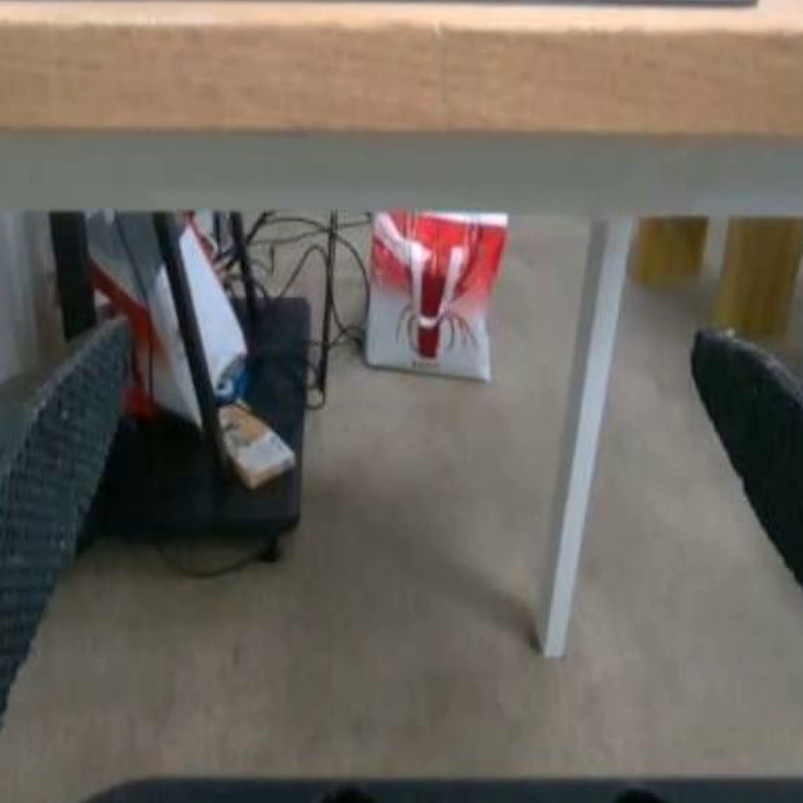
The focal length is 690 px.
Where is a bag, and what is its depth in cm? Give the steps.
Position in the image: (434, 261)
Opposite edges: (371, 288), (489, 297)
Size in pixels = √((489 - 371)² + (297 - 288)²) = 118 px
True size ≈ 26.3 cm
Distance = focal length · true size / size in pixels = 690 · 26.3 / 118 = 153.8 cm
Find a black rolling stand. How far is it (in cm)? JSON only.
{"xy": [172, 486], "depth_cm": 114.3}
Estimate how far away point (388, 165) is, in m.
0.191
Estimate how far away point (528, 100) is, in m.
0.161
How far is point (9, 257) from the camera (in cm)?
99.6
